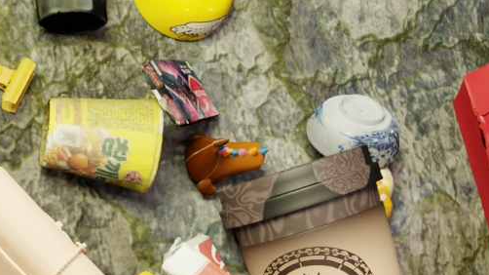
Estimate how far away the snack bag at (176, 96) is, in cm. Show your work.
Edges: (157, 59), (196, 122)
Real span ~ 7.7 cm
Apparent span = sqrt((196 - 157)**2 + (122 - 59)**2) = 74 px
Focal length ~ 890 px
Distance from the camera = focal length * real span / apparent span = 890 * 7.7 / 74 = 92.6 cm
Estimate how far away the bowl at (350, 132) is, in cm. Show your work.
Edges: (305, 131), (399, 131)
Real span ~ 10.8 cm
Apparent span = 399 - 305 = 94 px
Distance from the camera = focal length * real span / apparent span = 890 * 10.8 / 94 = 102.3 cm
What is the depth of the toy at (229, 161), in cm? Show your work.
Edges: (185, 151), (268, 151)
Real span ~ 8.7 cm
Apparent span = 268 - 185 = 83 px
Distance from the camera = focal length * real span / apparent span = 890 * 8.7 / 83 = 93.3 cm
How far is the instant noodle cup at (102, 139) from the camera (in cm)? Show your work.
Edges: (44, 145), (161, 144)
Real span ~ 11.6 cm
Apparent span = sqrt((161 - 44)**2 + (145 - 144)**2) = 117 px
Distance from the camera = focal length * real span / apparent span = 890 * 11.6 / 117 = 88.2 cm
